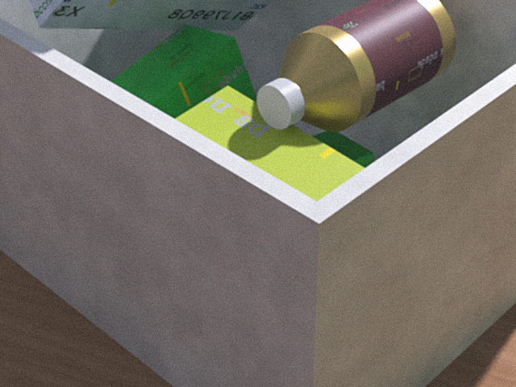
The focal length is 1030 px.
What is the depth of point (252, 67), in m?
0.952
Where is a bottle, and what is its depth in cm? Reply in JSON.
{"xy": [359, 64], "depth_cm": 65.1}
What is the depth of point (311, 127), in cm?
93.2
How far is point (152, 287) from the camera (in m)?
0.657
